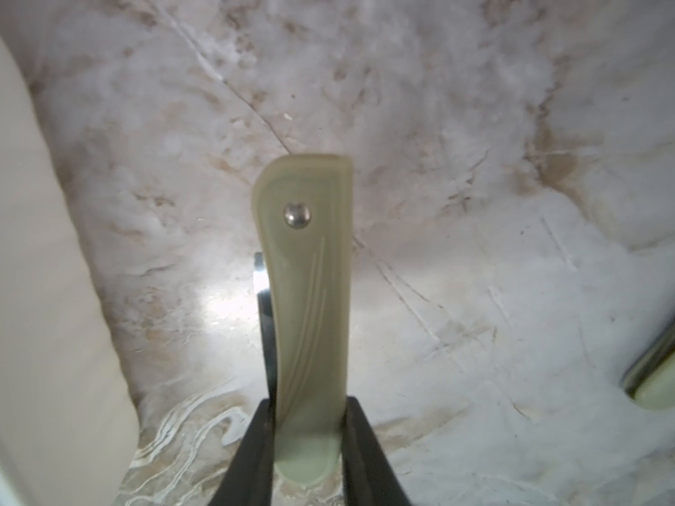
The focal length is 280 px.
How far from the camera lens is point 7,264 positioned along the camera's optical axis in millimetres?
75

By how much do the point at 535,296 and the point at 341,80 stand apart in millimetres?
121

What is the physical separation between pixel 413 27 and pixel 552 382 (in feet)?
0.55

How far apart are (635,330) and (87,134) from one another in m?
0.25

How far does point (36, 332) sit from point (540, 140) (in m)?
0.19

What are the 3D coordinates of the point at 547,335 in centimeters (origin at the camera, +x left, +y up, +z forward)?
(-9.9, -3.7, 14.7)

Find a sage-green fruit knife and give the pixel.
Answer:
[309, 306]

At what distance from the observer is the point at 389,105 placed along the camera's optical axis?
0.346 ft

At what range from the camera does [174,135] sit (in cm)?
10.3

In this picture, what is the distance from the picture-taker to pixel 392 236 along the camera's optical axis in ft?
0.41

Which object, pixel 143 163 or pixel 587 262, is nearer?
pixel 143 163

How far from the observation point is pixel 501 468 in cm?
18.0

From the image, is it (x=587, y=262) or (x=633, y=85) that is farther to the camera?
(x=587, y=262)

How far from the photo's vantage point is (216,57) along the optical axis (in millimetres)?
95

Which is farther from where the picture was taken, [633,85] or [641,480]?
[641,480]

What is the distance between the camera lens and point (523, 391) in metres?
0.16

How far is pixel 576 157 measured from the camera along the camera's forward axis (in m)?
0.12

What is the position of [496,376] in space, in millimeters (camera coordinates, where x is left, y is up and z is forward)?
(-80, -59, 154)
